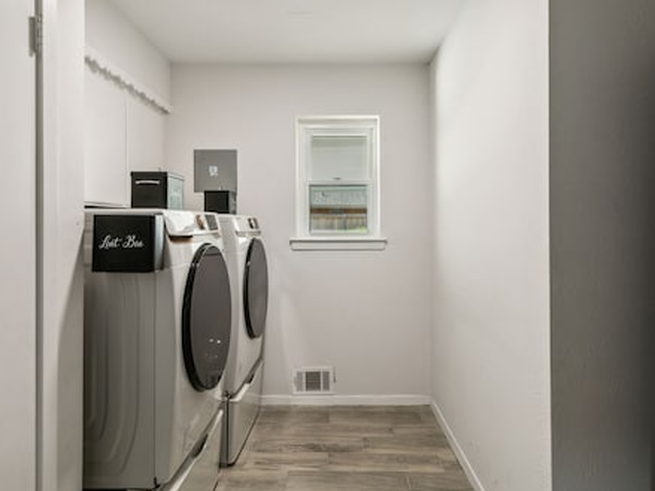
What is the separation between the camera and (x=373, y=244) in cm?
322

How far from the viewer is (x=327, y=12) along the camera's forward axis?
234cm

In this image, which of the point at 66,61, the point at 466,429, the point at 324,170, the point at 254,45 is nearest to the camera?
the point at 66,61

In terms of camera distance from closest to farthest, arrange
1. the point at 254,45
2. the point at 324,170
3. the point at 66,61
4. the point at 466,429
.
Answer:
the point at 66,61
the point at 466,429
the point at 254,45
the point at 324,170

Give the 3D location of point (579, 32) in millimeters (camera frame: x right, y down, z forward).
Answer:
(772, -654, 1342)

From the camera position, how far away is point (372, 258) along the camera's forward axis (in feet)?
10.6

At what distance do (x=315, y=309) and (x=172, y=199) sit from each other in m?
1.46

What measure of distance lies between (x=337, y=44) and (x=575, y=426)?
2.36 metres

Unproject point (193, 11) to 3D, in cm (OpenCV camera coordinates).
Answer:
(-70, -123, 234)

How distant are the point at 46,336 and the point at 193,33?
2.05m

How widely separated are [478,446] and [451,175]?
4.57 ft

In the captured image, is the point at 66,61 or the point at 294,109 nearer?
the point at 66,61

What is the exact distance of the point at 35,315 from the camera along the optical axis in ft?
3.89

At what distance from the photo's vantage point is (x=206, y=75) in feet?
10.4

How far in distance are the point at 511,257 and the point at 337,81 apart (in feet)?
6.55

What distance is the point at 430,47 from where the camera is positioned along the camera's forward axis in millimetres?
2814

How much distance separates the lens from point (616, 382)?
1.39 meters

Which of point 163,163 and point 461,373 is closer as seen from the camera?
point 461,373

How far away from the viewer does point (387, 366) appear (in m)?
3.25

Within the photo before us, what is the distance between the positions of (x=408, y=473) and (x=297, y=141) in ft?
7.17

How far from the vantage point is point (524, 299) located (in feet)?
5.12

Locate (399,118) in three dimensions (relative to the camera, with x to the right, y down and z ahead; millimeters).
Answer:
(511, -906, 3179)
